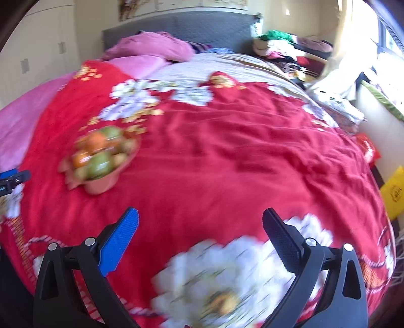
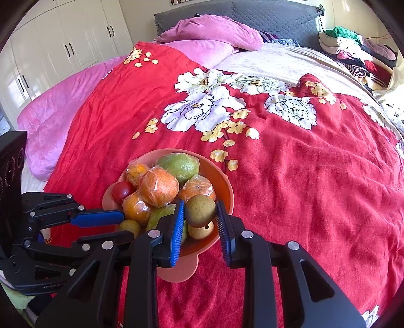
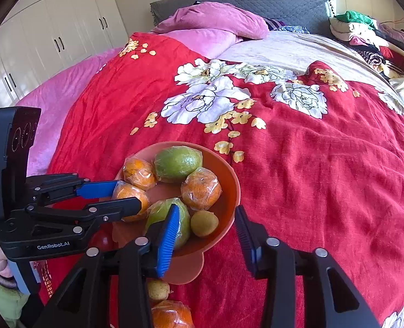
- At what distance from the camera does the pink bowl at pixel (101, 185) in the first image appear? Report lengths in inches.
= 6.8
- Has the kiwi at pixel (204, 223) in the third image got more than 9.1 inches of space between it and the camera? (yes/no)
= no
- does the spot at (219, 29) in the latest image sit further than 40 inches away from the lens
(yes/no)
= no
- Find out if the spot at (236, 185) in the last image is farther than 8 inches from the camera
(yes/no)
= no
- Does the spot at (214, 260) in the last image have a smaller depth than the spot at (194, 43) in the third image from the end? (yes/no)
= yes
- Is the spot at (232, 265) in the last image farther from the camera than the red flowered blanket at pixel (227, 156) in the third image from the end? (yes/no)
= no
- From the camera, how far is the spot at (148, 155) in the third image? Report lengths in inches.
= 8.4
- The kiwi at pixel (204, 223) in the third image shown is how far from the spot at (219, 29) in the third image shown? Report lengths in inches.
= 32.8
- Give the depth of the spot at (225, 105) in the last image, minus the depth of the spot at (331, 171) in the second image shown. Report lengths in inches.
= 4.8
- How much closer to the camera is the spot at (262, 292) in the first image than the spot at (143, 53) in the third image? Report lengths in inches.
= 9.7
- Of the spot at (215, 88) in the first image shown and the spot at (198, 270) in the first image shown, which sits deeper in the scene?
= spot at (215, 88) in the first image shown
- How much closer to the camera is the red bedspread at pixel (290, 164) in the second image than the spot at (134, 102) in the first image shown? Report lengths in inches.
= 7.4
